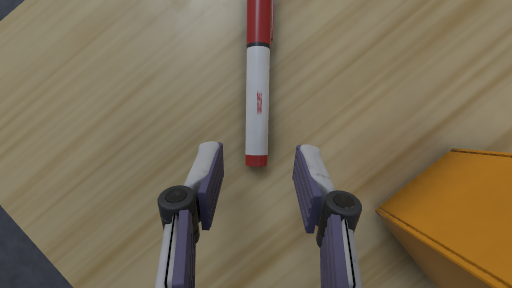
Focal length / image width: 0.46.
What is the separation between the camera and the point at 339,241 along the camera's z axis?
0.084 meters

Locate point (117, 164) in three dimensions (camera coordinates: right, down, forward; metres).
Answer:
(-0.110, 0.016, 0.193)

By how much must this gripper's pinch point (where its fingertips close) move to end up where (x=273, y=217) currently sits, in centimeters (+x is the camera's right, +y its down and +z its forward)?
(1.2, 4.2, 6.1)

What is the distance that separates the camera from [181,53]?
0.189 metres

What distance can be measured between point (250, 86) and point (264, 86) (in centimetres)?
1.0

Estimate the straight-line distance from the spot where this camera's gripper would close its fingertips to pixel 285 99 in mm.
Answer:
79

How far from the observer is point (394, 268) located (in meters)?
0.199

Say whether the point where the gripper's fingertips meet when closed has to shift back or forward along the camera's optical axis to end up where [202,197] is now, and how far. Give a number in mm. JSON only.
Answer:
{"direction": "back", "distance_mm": 31}

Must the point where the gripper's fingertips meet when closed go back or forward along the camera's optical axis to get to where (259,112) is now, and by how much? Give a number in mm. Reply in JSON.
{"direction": "forward", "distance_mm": 40}

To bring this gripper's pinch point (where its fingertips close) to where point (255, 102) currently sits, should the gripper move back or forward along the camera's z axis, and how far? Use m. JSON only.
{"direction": "forward", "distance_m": 0.039}

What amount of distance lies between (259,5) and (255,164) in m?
0.112

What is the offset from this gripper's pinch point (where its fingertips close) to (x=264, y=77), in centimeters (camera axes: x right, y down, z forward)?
(0.5, -6.5, 4.0)

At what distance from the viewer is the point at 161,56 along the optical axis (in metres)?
0.189

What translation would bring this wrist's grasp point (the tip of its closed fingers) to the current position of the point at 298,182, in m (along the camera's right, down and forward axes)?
(0.021, 0.004, -0.003)

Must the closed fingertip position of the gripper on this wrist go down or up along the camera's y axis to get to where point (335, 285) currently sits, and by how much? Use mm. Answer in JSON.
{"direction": "down", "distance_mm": 25}

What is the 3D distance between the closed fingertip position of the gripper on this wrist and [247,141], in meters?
0.049

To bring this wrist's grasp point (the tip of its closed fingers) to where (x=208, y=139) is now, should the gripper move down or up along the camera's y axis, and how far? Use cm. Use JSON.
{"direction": "up", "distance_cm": 2.0}

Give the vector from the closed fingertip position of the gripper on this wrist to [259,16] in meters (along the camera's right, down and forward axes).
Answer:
(0.001, -0.106, 0.035)

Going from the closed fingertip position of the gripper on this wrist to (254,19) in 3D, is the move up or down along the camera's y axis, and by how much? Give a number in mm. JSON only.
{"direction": "up", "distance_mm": 104}

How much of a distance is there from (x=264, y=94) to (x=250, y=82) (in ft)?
0.043
